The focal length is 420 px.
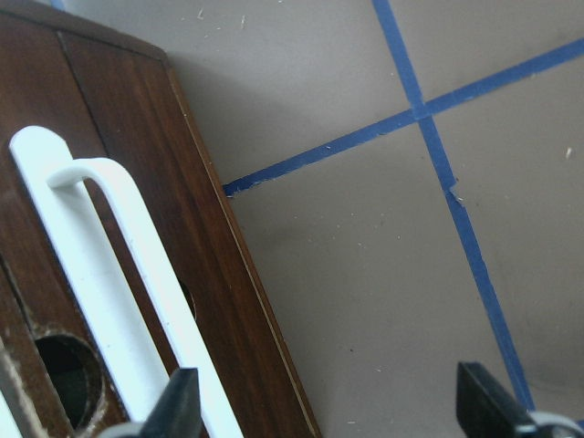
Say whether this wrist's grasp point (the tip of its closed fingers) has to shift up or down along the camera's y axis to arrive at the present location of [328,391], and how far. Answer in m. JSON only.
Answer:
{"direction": "down", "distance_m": 0.081}

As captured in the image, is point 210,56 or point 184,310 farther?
point 210,56

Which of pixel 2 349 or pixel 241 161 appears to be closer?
pixel 2 349

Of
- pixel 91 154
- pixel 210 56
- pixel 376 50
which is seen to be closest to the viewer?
pixel 91 154

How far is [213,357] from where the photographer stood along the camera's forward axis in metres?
0.250

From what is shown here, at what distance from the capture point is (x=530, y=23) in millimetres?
260

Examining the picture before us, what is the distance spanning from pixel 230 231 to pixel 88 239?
0.466 ft

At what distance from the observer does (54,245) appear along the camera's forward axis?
173 mm

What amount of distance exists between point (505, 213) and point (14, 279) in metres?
0.277

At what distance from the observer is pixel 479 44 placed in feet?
0.884

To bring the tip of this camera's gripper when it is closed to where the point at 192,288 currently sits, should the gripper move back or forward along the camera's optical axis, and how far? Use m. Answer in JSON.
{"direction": "forward", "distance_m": 0.095}

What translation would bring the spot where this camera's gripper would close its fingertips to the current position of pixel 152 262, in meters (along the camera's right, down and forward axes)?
(-0.070, -0.041, 0.014)

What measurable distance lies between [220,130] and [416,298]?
19.5 cm

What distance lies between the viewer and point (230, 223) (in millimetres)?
325

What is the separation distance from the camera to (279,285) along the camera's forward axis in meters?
0.336

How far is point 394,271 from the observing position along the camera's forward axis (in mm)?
309

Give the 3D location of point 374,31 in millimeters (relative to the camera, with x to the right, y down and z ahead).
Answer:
(52, -125, 286)

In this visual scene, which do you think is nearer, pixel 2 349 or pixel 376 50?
pixel 2 349

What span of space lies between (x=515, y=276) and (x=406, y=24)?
0.185 m

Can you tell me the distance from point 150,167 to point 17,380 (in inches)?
5.52

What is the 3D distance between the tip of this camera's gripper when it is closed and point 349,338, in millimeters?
174

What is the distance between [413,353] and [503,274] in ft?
0.286

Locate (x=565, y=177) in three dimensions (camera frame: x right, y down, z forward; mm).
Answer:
(171, -25, 269)

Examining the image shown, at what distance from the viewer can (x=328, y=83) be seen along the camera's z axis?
0.983ft

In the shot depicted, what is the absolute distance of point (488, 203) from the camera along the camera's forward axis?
28.4 centimetres

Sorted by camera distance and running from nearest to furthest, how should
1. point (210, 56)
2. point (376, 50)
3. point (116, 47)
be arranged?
point (116, 47) < point (376, 50) < point (210, 56)

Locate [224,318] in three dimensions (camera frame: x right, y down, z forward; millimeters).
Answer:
(-48, 66, 274)
